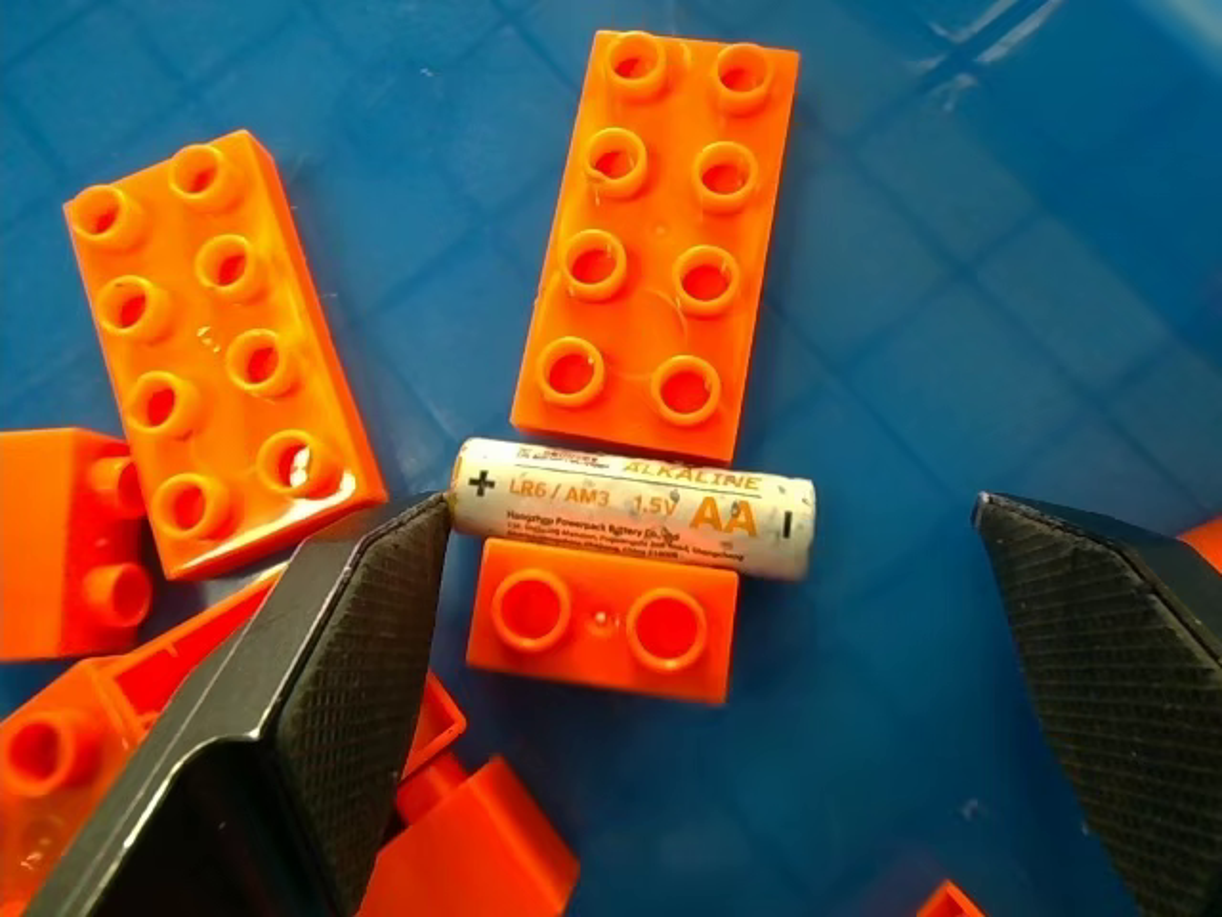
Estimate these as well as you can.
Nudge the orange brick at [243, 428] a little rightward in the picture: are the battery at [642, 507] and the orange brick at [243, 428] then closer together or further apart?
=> closer together
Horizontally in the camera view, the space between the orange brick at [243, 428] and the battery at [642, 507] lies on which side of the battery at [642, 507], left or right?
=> left
